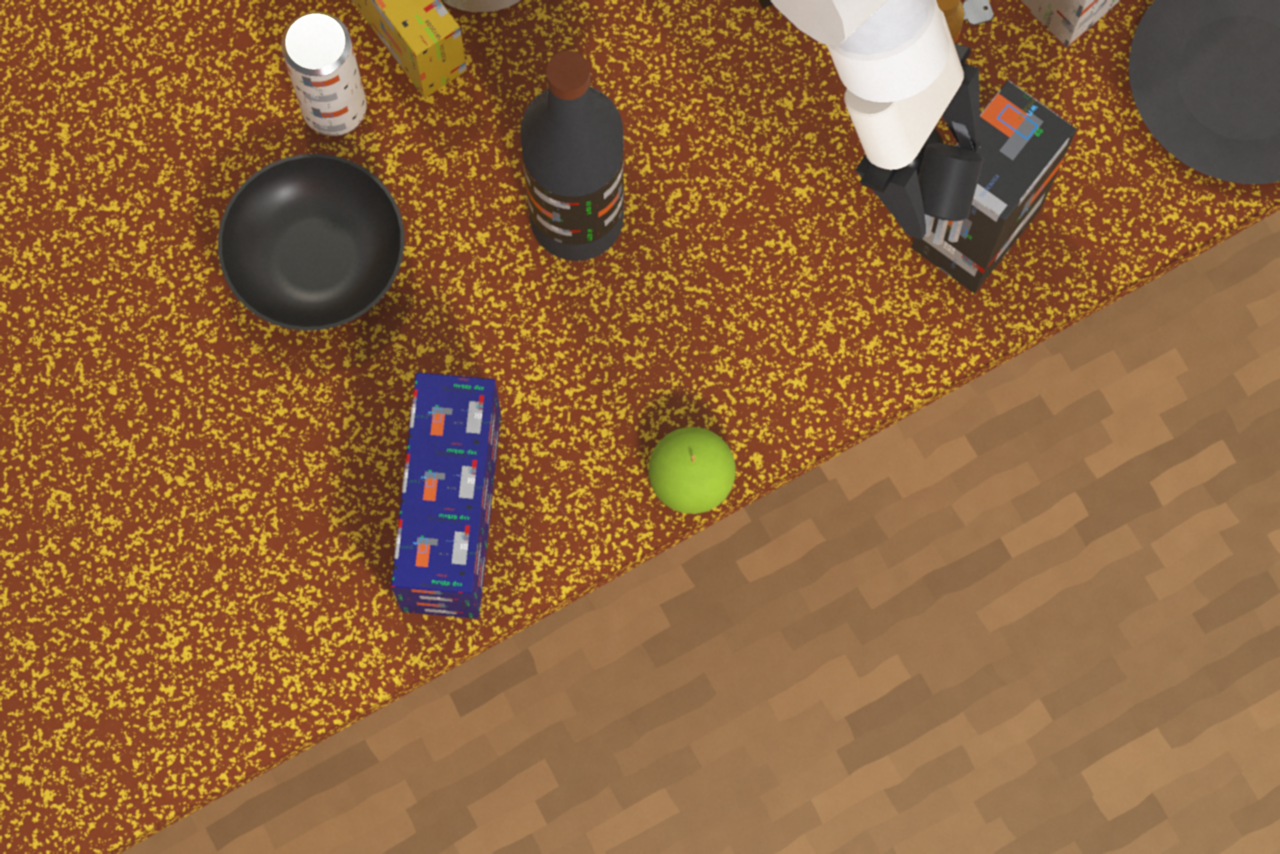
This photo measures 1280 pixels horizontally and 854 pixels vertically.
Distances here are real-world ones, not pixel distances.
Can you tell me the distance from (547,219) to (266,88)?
0.935 ft

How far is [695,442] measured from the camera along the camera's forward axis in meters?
2.005

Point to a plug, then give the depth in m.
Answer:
(948, 187), 1.721 m

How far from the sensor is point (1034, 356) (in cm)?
282.3

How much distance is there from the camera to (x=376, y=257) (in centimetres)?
209.6

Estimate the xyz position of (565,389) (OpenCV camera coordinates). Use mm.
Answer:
(-59, -30, 2078)

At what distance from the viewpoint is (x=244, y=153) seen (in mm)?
2128

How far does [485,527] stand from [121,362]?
328 millimetres

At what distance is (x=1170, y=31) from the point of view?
7.045 ft

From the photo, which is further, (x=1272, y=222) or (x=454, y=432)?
(x=1272, y=222)

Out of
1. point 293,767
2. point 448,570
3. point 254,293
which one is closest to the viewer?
point 448,570

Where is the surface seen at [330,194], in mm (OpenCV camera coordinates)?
(-249, -187, 2110)

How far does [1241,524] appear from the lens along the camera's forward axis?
2776 mm

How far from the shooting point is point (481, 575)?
2.012 m

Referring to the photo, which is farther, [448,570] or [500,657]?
[500,657]

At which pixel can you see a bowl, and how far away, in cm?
(311, 242), 210.4 cm

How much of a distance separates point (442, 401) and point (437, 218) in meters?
0.207

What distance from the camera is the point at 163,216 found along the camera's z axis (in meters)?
2.114

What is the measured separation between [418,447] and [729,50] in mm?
445
